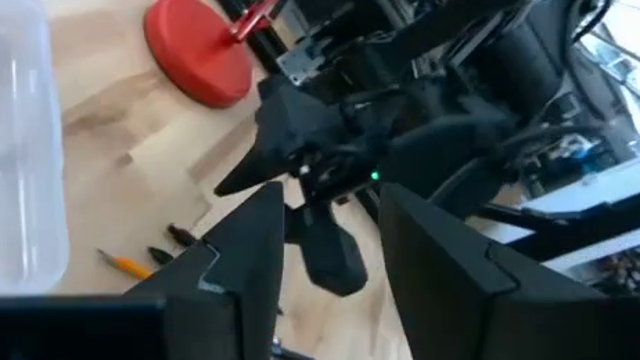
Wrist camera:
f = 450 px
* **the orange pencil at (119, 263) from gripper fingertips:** 26.1 centimeters
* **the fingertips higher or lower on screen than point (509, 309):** higher
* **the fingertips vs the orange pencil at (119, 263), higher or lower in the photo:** higher
